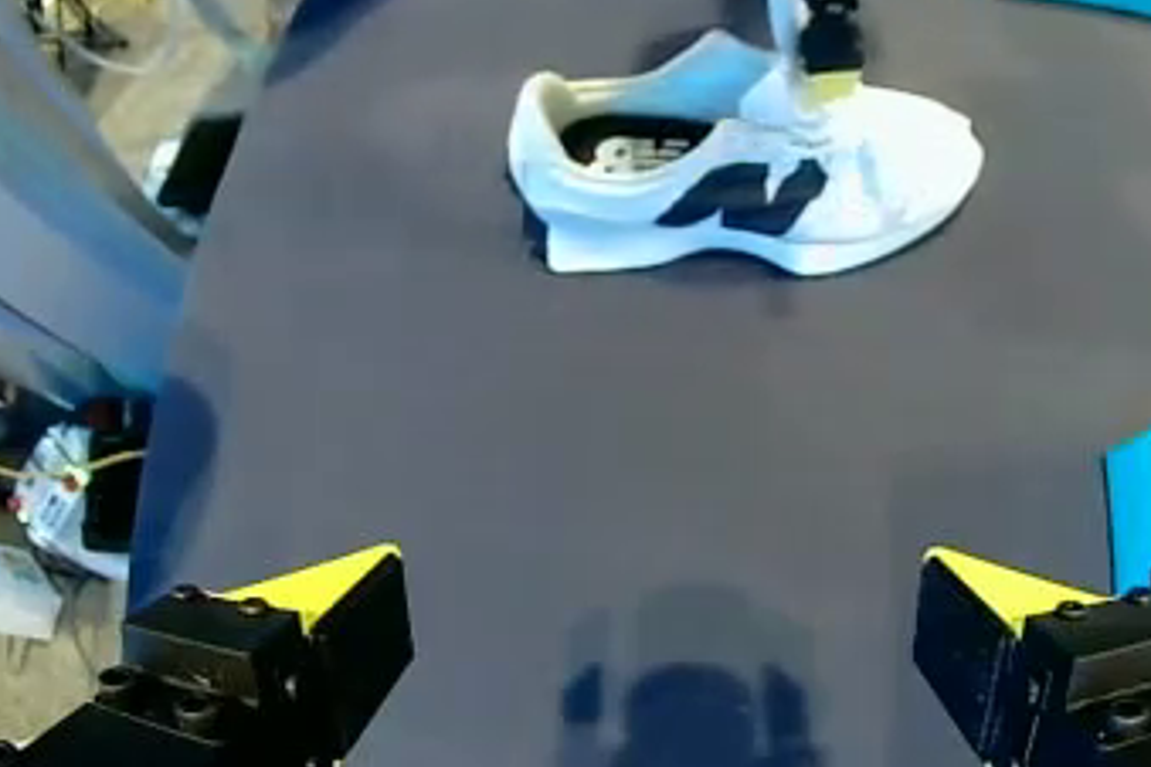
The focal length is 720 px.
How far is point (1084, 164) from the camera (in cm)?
46.7
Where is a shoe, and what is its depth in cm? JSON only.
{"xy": [704, 154], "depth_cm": 36.6}
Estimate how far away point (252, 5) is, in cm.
122.5
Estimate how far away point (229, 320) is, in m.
0.447
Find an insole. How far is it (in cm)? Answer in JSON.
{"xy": [623, 144], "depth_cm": 42.6}
